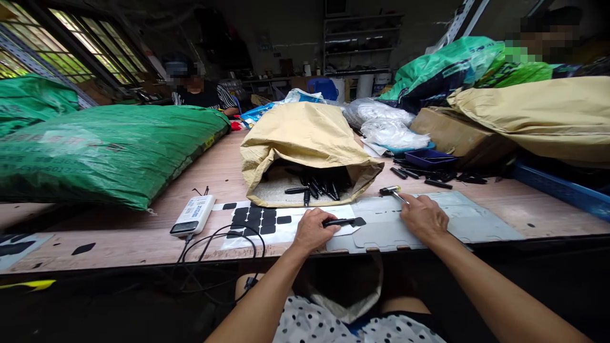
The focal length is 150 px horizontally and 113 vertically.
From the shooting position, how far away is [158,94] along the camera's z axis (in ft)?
7.520

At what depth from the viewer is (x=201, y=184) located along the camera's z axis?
561 millimetres

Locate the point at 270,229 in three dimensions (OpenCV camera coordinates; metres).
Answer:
(-0.096, 0.204, 0.384)

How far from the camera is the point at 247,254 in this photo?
33.5 cm

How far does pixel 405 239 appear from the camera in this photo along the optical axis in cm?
33.0

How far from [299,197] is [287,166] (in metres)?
0.191

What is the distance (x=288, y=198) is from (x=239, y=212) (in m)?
0.154

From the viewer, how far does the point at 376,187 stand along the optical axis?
48.9 centimetres

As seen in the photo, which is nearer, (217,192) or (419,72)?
(217,192)

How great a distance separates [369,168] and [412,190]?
0.627 feet

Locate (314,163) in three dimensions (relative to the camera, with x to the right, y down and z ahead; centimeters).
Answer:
(2.3, -2.7, 42.4)

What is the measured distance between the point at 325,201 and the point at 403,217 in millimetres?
200

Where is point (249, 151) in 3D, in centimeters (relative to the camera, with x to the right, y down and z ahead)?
(-18.8, -8.3, 48.3)

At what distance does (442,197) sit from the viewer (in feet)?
1.433

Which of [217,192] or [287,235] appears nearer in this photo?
[287,235]

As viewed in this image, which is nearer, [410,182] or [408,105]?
[410,182]

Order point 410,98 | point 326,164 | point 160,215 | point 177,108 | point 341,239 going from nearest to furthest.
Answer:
point 341,239 → point 326,164 → point 160,215 → point 177,108 → point 410,98

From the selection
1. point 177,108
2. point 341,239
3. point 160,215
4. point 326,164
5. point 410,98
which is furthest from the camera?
point 410,98

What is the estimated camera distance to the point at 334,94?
234.0cm

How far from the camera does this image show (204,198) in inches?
18.07

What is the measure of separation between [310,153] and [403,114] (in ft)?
1.985

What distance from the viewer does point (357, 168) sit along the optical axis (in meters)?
0.467

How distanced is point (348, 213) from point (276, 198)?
0.219 meters
